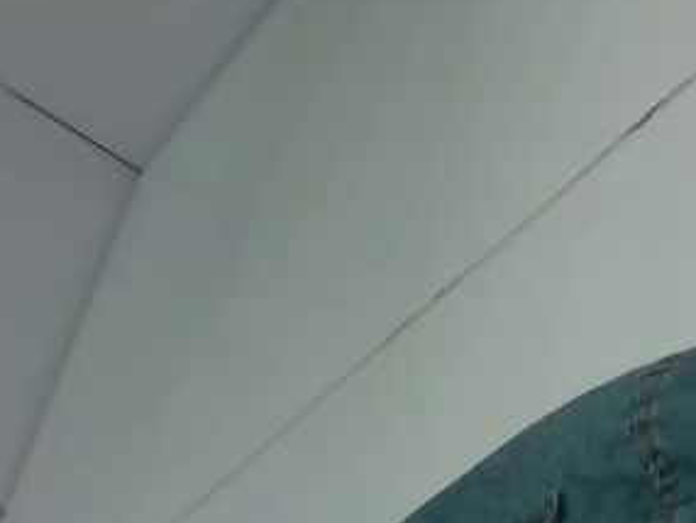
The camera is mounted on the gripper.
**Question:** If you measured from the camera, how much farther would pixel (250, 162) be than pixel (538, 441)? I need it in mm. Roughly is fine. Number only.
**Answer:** 586

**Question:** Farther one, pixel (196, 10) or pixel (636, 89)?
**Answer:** pixel (196, 10)

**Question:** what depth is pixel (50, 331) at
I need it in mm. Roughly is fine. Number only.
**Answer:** 1163

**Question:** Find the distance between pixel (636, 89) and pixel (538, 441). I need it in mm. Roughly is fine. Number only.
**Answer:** 172

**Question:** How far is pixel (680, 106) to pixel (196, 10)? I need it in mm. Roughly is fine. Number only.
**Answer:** 771

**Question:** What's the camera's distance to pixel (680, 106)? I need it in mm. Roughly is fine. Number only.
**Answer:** 490

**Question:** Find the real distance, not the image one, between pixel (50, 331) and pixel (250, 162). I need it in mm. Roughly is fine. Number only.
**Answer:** 269

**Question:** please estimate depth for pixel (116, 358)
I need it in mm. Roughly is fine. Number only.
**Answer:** 1020

